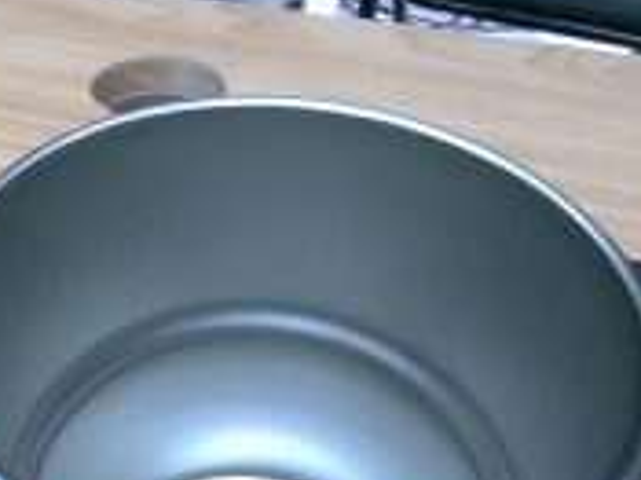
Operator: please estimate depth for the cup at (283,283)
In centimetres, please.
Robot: 12cm
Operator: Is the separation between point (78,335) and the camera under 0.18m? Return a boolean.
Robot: true
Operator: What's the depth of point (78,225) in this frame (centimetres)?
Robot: 10cm
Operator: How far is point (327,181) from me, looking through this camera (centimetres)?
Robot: 11cm
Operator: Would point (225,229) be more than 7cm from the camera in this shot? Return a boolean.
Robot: true
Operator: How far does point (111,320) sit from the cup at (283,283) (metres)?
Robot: 0.03m
